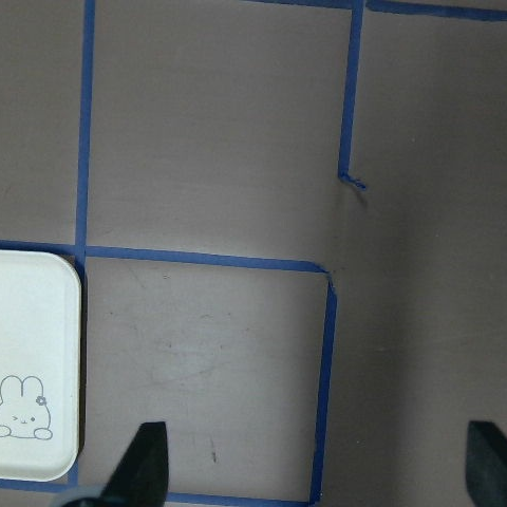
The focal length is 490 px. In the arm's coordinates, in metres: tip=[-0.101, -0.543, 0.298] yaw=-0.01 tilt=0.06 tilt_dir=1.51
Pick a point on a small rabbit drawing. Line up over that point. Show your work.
Small rabbit drawing: at (23, 416)
Where the gripper would land: (298, 300)
Error right in the image ≈ -0.271 m
Error up in the image ≈ -0.109 m
Image right, in the arm's axes = (cos(yaw), sin(yaw)) = (cos(-0.01), sin(-0.01)) = (1.000, -0.010)
Image up, in the arm's axes = (-sin(yaw), cos(yaw)) = (0.010, 1.000)
Move = error right × image right + error up × image up = -0.271 × (1.000, -0.010) + (-0.109) × (0.010, 1.000) = (-0.272, -0.106) m
Target = tip + move = (-0.101, -0.543) + (-0.272, -0.106) = (-0.373, -0.649) m
Distance to move = √((-0.272)² + (-0.106)²) = 0.292 m
Lined up to begin with (within 0.02 m)? 0.292 ≥ 0.02, so no
